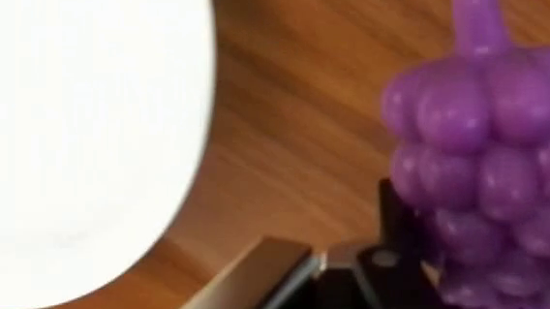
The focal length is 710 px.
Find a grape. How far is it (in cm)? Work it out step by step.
Pixel: (507, 165)
Edges: (509, 147), (509, 222)
Span in pixels = 222 − 147 = 75 px
True span ≈ 1.6 cm
Distance from the camera = focal length × true span ÷ span in pixels = 710 × 1.6 ÷ 75 = 15.1 cm
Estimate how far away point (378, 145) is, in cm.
28.1
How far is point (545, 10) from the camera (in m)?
0.253
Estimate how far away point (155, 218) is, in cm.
24.0
